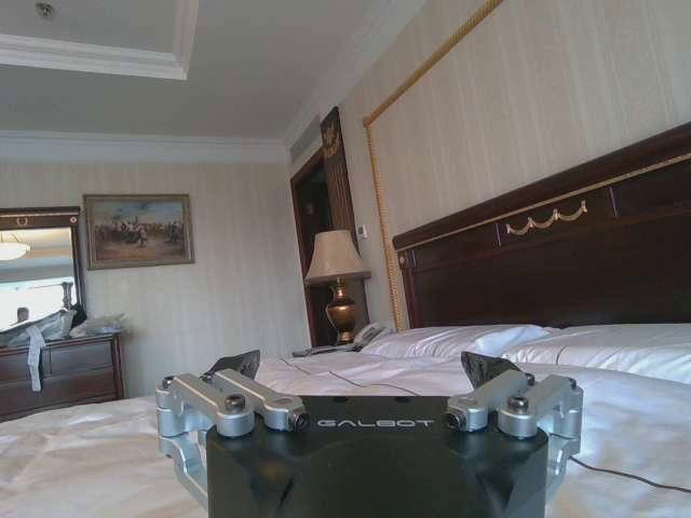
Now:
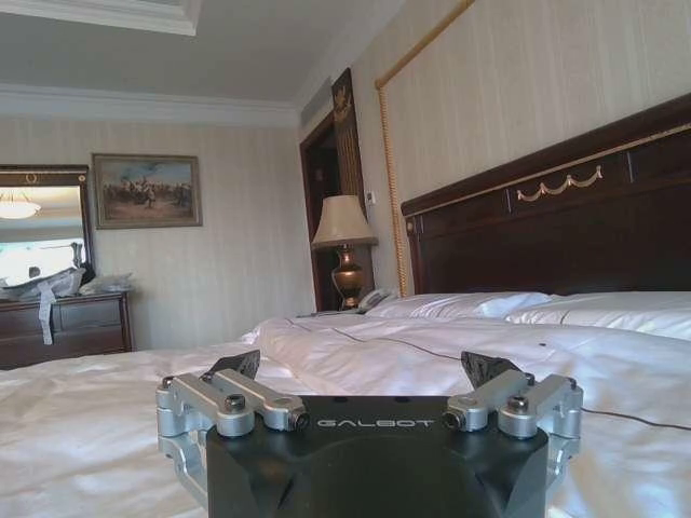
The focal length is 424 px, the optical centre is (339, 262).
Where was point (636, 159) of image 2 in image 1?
[619, 194]
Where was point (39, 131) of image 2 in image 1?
[31, 174]
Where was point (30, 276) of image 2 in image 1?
[19, 319]
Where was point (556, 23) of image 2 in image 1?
[533, 66]
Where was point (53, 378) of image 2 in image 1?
[44, 432]
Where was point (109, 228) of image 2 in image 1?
[101, 268]
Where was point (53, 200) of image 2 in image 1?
[44, 240]
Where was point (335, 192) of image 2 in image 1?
[327, 227]
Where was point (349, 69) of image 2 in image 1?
[337, 108]
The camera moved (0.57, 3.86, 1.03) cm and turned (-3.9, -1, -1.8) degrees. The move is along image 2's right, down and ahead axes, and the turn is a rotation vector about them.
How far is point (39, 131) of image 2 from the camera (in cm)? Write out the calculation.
Match in image 1: (31, 174)
Lens distortion: small
With the camera's turn undone = (31, 174) rotated by (3.9, 1, 1.8) degrees = (40, 135)
Disparity in y = 135 − 131 = 4 px, too small to triangulate
Depth ≈ 324.0 cm
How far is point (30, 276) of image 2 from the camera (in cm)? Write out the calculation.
Match in image 1: (19, 319)
Lens distortion: small
With the camera's turn undone = (19, 319) rotated by (3.9, 1, 1.8) degrees = (31, 280)
Disparity in y = 280 − 276 = 4 px, too small to triangulate
Depth ≈ 311.6 cm
